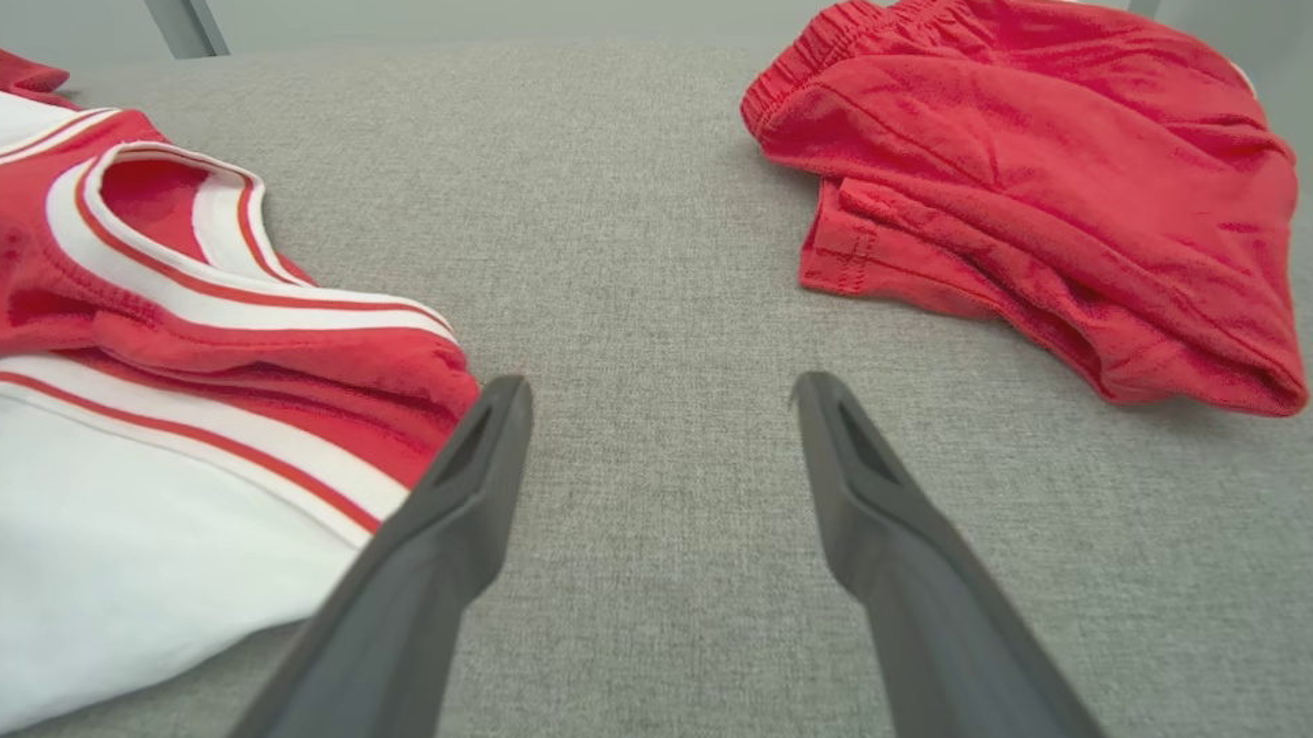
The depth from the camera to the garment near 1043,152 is 20 centimetres.
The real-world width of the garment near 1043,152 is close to 16 centimetres.
